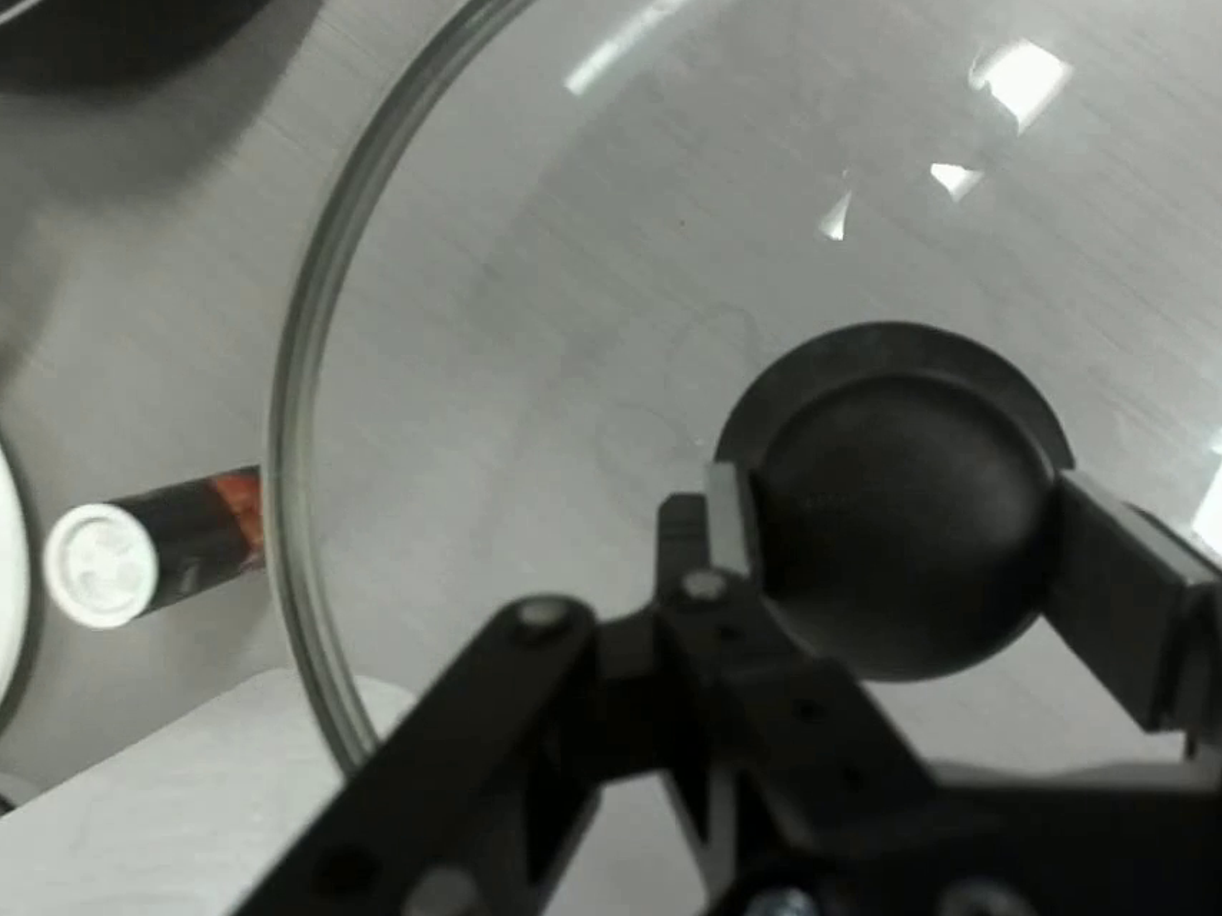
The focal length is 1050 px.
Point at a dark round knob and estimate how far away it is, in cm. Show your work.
Location: (892, 431)
Endpoints: (848, 328), (968, 664)
Size in pixels = √((968 - 848)² + (664 - 328)²) = 357 px
True size ≈ 5.5 cm
Depth = focal length · true size / size in pixels = 1050 · 5.5 / 357 = 16.2 cm
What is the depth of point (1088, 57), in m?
0.35
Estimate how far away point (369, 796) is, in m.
0.09
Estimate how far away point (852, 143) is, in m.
0.37
